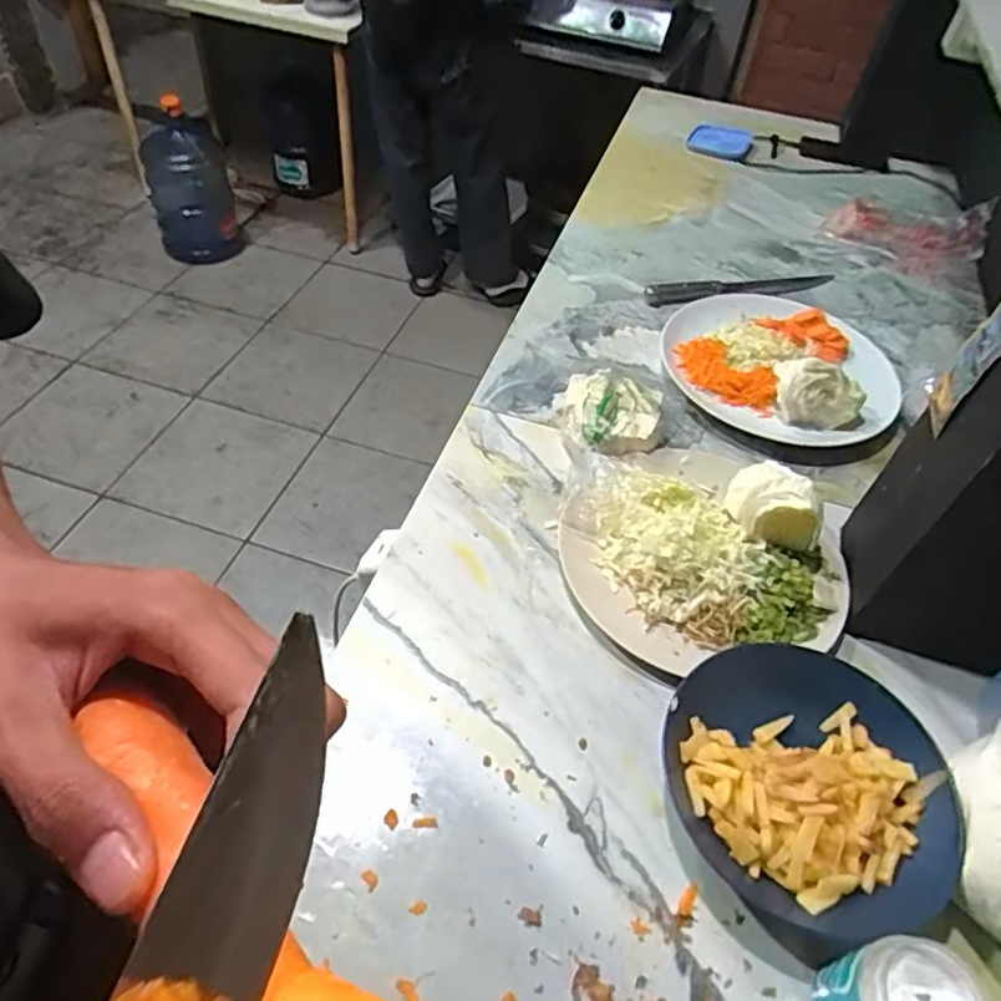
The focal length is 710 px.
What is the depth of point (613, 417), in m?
0.716
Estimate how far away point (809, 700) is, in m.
0.482
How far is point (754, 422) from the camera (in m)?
0.785
